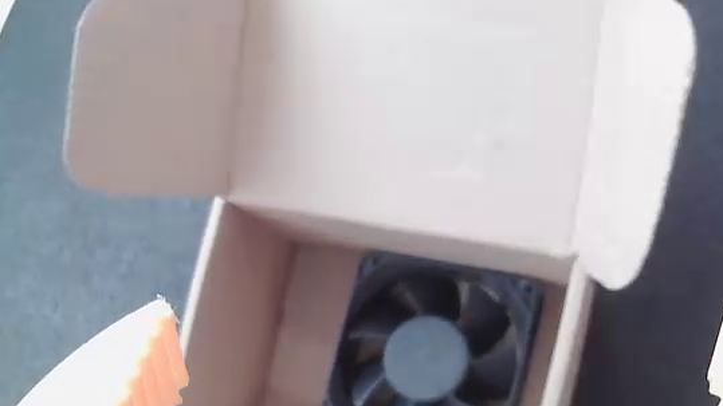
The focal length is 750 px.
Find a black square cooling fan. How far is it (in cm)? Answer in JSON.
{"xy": [431, 355], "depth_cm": 35.3}
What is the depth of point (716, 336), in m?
0.35
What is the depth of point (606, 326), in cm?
36.9
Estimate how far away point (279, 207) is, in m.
0.33
